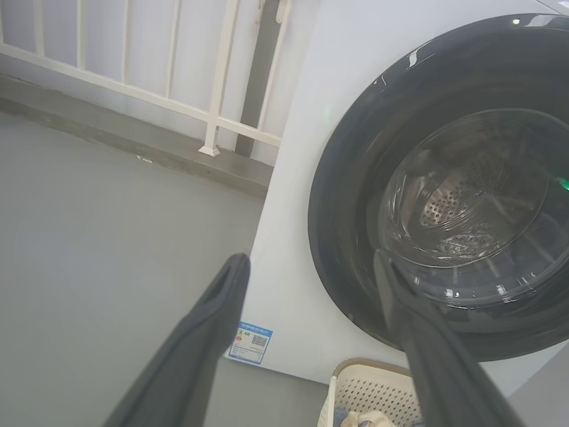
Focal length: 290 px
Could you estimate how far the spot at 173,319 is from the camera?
0.643 m

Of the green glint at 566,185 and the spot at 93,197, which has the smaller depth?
The green glint at 566,185

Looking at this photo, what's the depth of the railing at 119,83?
1.197 m

